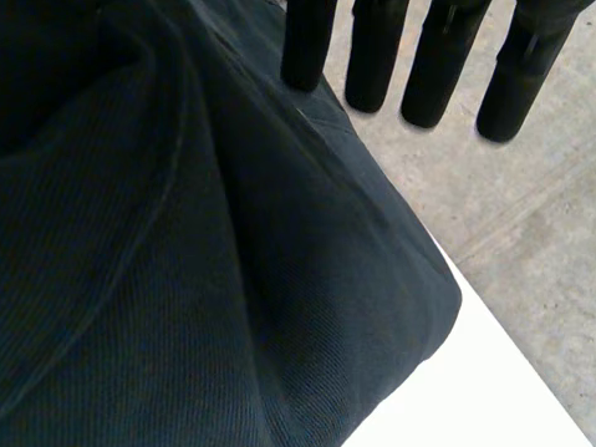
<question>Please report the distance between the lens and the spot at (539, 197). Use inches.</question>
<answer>Estimated at 23.9 inches.</answer>
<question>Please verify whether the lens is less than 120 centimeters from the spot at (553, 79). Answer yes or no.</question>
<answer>Yes</answer>
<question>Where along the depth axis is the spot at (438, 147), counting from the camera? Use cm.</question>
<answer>69.0 centimeters from the camera.</answer>
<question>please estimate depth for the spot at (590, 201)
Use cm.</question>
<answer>About 57.6 centimeters from the camera.</answer>
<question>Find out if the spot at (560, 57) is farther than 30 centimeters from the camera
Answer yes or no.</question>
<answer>Yes</answer>
